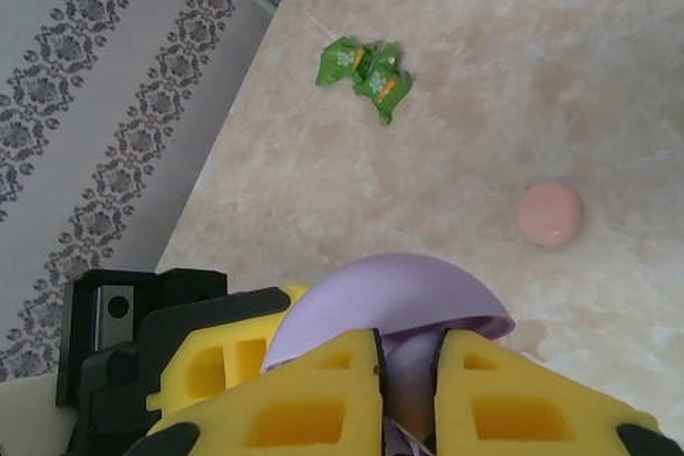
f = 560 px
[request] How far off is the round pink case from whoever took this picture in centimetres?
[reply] 41.1
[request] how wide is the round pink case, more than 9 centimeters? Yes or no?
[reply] no
